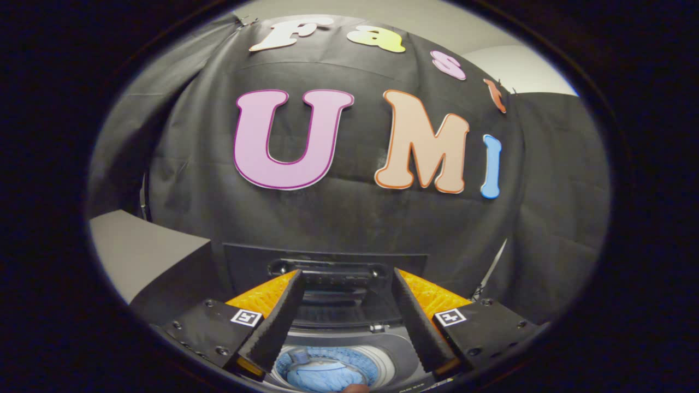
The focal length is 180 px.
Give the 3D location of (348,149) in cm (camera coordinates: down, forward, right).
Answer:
(-15.0, 41.4, -1.2)

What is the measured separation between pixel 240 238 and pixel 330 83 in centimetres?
54.4

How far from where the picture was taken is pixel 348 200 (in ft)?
1.47

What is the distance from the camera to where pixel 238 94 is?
1.093 feet

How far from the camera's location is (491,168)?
53.3 cm

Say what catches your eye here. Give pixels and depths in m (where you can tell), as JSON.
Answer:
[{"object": "raised lid", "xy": [256, 262], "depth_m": 0.231}, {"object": "open washing machine", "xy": [382, 341]}, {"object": "dark strip", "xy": [327, 269], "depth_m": 0.252}]

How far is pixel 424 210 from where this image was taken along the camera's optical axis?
492 millimetres

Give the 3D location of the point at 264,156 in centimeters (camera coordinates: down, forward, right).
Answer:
(-13.3, 39.3, -22.2)

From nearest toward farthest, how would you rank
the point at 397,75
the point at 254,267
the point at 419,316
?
1. the point at 419,316
2. the point at 254,267
3. the point at 397,75

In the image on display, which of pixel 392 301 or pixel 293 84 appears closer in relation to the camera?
pixel 392 301

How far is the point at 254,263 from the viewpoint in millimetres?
231

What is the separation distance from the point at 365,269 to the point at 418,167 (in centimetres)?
32.8

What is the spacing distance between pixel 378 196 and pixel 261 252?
12.49 inches

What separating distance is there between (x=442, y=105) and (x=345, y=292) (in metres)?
0.64

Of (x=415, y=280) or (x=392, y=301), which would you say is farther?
(x=392, y=301)

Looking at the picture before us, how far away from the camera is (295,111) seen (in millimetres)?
374

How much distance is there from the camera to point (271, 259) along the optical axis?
0.24 m

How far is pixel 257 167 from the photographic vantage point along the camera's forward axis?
39.6cm
